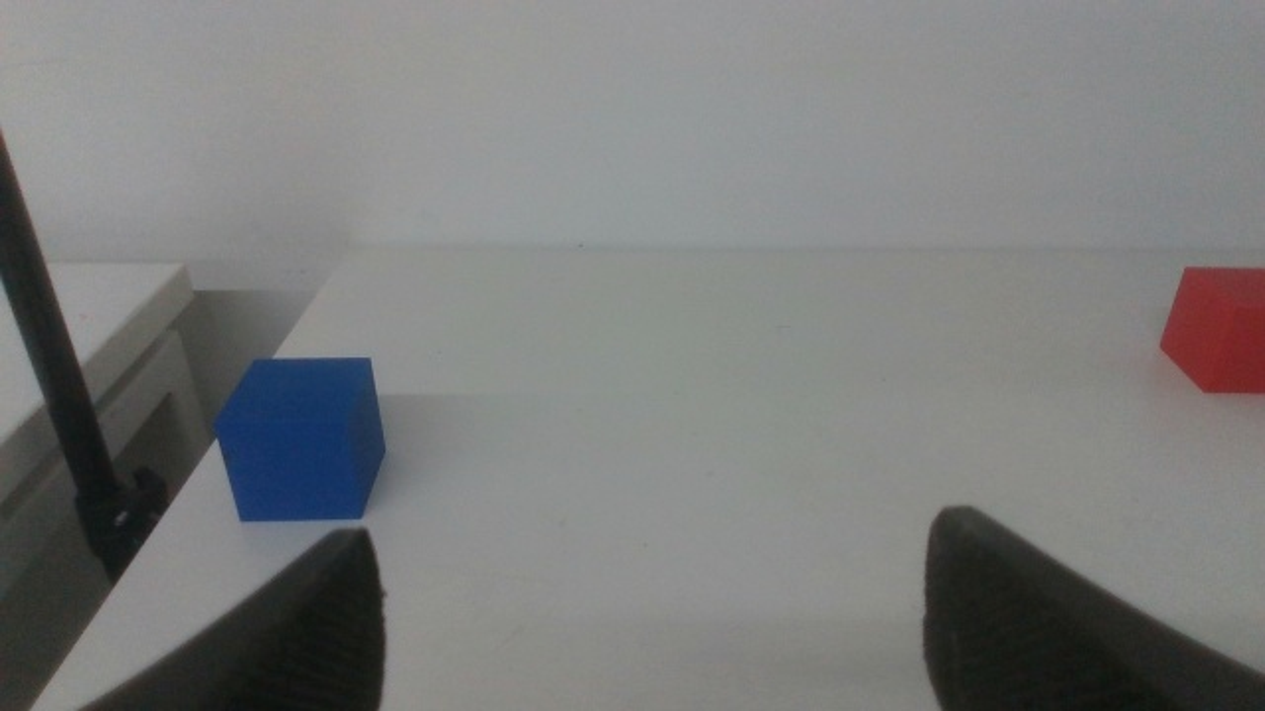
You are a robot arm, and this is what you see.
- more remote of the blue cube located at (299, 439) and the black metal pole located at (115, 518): black metal pole
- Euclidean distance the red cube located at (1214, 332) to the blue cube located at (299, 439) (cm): 44.6
